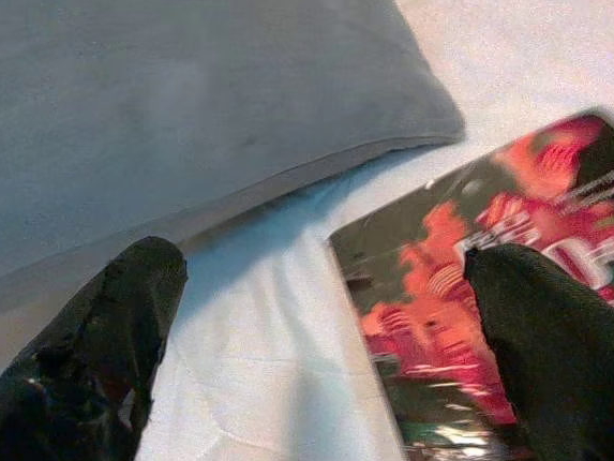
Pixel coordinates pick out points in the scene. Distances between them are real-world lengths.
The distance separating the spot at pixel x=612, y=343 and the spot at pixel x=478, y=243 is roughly 13.5 cm.
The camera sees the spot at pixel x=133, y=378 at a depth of 6.9 cm.
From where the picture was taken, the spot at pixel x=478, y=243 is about 19.5 cm away.
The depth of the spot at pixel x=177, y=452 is 19.4 cm.
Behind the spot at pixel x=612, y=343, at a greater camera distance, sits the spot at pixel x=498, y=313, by 2.6 cm.
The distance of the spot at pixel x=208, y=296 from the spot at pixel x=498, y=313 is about 17.6 cm.
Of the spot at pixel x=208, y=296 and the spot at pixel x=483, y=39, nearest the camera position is the spot at pixel x=208, y=296.
